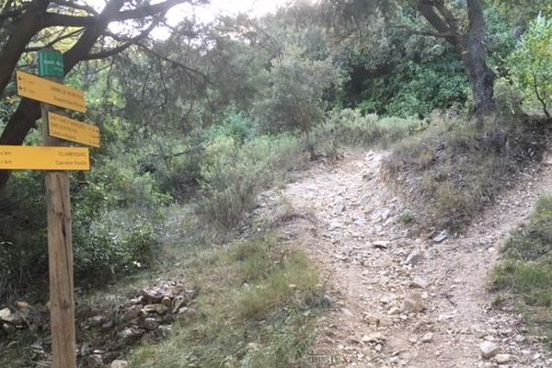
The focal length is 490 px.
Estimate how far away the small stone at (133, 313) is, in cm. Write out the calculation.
Opposite edges: (122, 316), (141, 308)
Real span ≈ 23.3 cm
Span in pixels = √((141 − 122)² + (316 − 308)²) = 21 px
Distance from the camera = focal length × real span / span in pixels = 490 × 23.3 / 21 = 543.7 cm
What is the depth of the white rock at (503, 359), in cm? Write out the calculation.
Opposite edges: (493, 358), (511, 358)
Real span ≈ 13.0 cm
Span in pixels = 511 − 493 = 18 px
Distance from the camera = focal length × real span / span in pixels = 490 × 13.0 / 18 = 353.9 cm
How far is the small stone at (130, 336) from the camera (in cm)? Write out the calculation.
Opposite edges: (119, 336), (145, 331)
Real span ≈ 28.5 cm
Span in pixels = √((145 − 119)² + (336 − 331)²) = 26 px
Distance from the camera = focal length × real span / span in pixels = 490 × 28.5 / 26 = 537.1 cm
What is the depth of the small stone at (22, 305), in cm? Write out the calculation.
Opposite edges: (14, 303), (30, 305)
Real span ≈ 17.7 cm
Span in pixels = √((30 − 14)² + (305 − 303)²) = 16 px
Distance from the camera = focal length × real span / span in pixels = 490 × 17.7 / 16 = 542.1 cm
